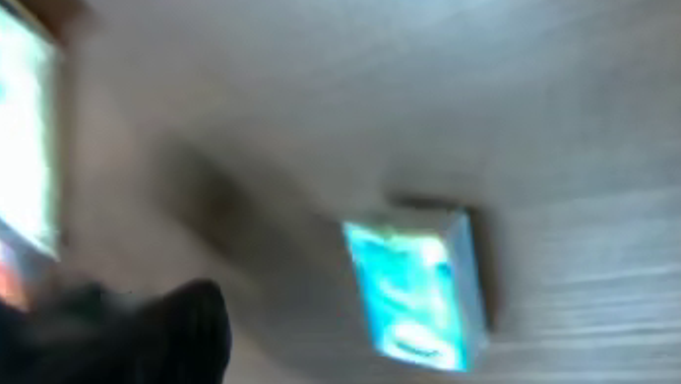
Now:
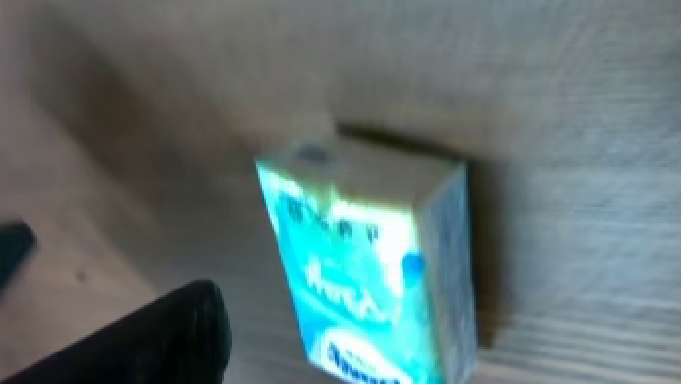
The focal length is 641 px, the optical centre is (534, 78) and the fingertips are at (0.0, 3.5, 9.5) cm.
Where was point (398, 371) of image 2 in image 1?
[440, 341]
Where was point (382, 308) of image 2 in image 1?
[427, 301]
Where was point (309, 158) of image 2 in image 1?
[376, 217]
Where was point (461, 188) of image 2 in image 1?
[466, 225]
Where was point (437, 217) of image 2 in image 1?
[455, 242]
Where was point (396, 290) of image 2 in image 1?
[435, 288]
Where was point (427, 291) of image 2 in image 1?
[454, 286]
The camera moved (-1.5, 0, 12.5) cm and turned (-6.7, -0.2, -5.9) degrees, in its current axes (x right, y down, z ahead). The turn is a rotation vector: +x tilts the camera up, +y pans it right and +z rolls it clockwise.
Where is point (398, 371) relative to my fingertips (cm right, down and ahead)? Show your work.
Same point in image 1: (440, 341)
Lens distortion: small
Without the rotation = (440, 341) rotated by (6.7, 0.2, 5.9) degrees = (424, 247)
Shift in y = 247 - 371 = -124 px
Pixels from centre = 247 - 78 = 169 px
Depth = (focal length * move down - pixels from centre * move ahead) / shift = (641 * 0 - 169 * 12.5) / (-124) = (0 - 2112.5) / (-124) = -2112.5 / (-124) = 17.0 cm
Right of the camera = (x - centre x) * depth / focal length = (398 - 534) * 17.0 / 641 = -3.6 cm
Down from the camera = (y - centre y) * depth / focal length = (371 - 78) * 17.0 / 641 = 7.8 cm
From the fingertips = (right, down, depth) - fingertips = (-3.6, 7.8, 17.0) - (0.0, 3.5, 9.5) = (-3.6, 4.3, 7.5) cm
If I closed now, would that point be between the fingertips? no
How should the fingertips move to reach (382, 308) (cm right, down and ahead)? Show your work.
Same point in image 1: (427, 301)
Lens distortion: small
Without the rotation = (427, 301) rotated by (6.7, 0.2, 5.9) degrees = (415, 208)
Shift in y = 208 - 308 = -100 px
Pixels from centre = 208 - 78 = 130 px
Depth = (focal length * move down - pixels from centre * move ahead) / shift = (641 * 0 - 130 * 12.5) / (-100) = (0 - 1625) / (-100) = -1625 / (-100) = 16.2 cm
Right of the camera = (x - centre x) * depth / focal length = (382 - 534) * 16.2 / 641 = -3.8 cm
Down from the camera = (y - centre y) * depth / focal length = (308 - 78) * 16.2 / 641 = 5.8 cm
From the fingertips = (right, down, depth) - fingertips = (-3.8, 5.8, 16.2) - (0.0, 3.5, 9.5) = (-3.8, 2.3, 6.7) cm
If I closed now, would that point be between the fingertips? no
